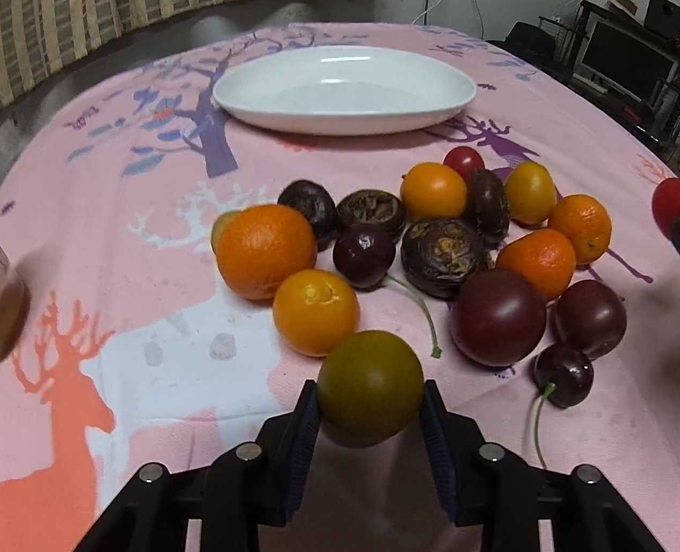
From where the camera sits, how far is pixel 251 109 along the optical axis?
0.708 ft

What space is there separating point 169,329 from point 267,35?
0.586 meters

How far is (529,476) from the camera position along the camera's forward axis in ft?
0.184

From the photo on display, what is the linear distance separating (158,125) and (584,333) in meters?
0.392

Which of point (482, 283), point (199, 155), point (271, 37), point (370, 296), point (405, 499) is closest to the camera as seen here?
point (405, 499)

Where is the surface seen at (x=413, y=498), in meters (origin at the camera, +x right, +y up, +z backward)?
(0.026, -0.081, -0.100)

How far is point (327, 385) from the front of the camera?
102mm

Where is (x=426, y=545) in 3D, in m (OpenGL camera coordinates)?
(0.029, -0.097, -0.087)

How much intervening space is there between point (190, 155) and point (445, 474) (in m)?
0.273

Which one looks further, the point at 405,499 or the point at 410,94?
the point at 410,94

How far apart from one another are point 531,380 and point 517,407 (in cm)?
1.6

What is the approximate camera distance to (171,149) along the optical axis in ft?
0.826

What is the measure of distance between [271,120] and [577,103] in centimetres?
45.2

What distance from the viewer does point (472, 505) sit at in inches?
2.19

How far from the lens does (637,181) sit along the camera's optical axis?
244 mm

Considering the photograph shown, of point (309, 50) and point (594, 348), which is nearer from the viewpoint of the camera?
point (594, 348)

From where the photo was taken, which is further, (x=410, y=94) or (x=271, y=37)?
(x=271, y=37)

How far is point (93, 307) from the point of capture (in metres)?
0.152

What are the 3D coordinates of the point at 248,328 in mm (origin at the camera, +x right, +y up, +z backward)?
(-42, -23, -146)

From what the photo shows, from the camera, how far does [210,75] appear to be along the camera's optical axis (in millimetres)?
367

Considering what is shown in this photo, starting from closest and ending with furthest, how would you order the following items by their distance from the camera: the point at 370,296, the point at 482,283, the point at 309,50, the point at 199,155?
the point at 482,283 → the point at 370,296 → the point at 199,155 → the point at 309,50

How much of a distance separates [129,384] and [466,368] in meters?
0.155

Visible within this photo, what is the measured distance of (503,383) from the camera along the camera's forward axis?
126 mm
